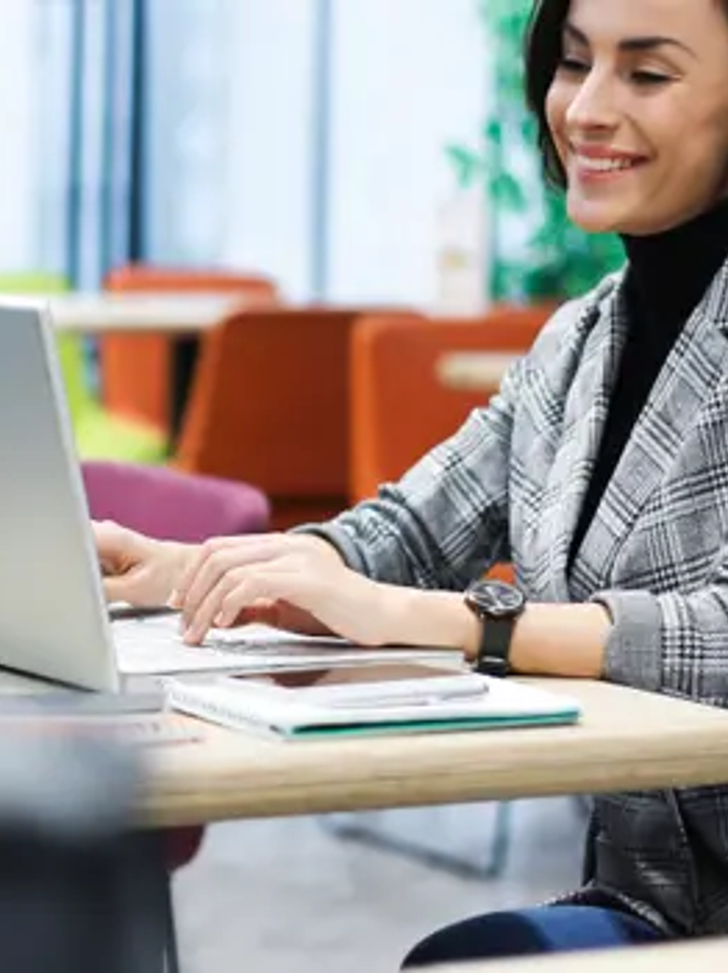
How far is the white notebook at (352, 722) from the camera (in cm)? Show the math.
Edge pixels: (173, 709), (582, 709)
Real size ~ 24.9 cm
Apparent size = 582 - 173 = 409 px
Focal length ~ 2890 px
Distance = focal length * real size / apparent size = 2890 * 24.9 / 409 = 175.9 cm
